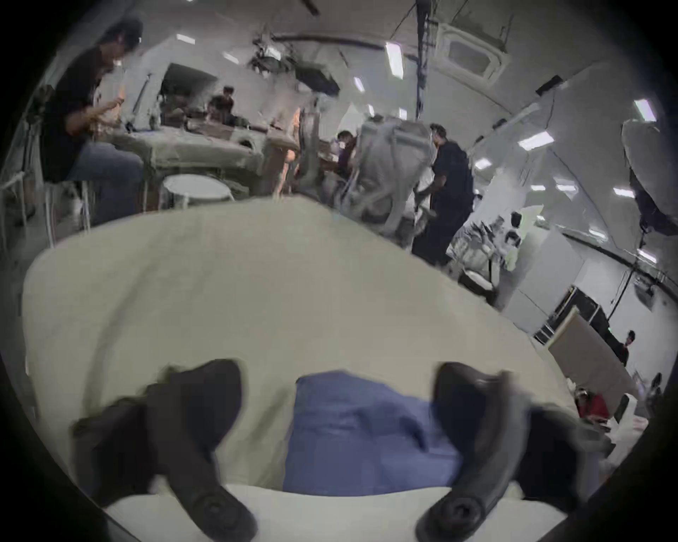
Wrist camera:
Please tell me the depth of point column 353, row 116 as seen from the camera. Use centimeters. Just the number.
518.6

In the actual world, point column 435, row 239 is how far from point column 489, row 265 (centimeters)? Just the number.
224.1

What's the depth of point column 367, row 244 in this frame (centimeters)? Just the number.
80.5

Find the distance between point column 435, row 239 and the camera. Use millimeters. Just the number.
1426

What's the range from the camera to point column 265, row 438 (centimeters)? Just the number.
14.1

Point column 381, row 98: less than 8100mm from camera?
Yep.

